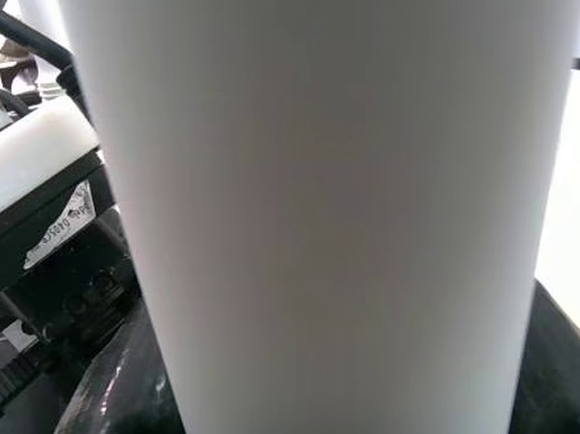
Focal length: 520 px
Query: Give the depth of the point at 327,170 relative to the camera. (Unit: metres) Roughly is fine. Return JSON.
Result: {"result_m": 0.05}
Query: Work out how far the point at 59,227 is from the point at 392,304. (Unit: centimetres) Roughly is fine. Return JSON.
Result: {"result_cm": 9}
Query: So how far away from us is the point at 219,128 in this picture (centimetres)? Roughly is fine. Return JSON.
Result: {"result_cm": 5}
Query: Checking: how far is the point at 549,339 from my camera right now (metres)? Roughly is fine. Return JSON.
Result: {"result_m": 0.06}
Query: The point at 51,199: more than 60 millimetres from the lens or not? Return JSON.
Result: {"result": true}
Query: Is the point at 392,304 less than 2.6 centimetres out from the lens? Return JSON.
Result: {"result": false}
